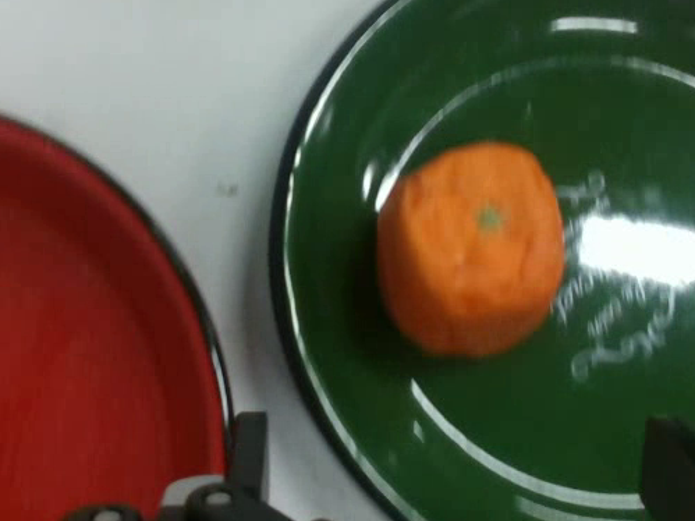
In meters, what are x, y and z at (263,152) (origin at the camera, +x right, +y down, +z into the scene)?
(-0.030, -0.039, 0.303)

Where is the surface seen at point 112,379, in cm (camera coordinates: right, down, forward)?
(-7.7, 3.9, 27.3)

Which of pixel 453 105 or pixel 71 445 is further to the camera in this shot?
pixel 453 105

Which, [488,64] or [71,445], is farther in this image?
[488,64]

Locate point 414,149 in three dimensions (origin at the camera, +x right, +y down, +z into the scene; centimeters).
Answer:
(2.3, -3.9, 29.6)

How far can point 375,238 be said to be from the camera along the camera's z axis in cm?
28.8

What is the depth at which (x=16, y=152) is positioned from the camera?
0.267 metres

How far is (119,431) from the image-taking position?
272 mm

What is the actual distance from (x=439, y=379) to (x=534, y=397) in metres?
0.031

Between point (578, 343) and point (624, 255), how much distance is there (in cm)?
3.5

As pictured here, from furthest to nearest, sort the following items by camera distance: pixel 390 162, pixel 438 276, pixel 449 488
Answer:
pixel 390 162 > pixel 449 488 > pixel 438 276

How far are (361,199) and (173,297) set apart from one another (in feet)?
0.246

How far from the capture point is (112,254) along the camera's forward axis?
10.56 inches

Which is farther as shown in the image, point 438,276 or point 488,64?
point 488,64

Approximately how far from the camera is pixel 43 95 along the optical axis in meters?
0.307

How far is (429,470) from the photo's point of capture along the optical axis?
26.5cm

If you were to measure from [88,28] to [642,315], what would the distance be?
0.223 m

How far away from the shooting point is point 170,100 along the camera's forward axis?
12.11 inches

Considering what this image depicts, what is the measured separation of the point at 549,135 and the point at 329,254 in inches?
3.55

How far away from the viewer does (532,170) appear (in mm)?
250

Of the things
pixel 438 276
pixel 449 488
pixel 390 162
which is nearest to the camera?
pixel 438 276

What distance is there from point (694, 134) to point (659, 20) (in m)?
0.042

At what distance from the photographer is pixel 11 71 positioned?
31.0cm
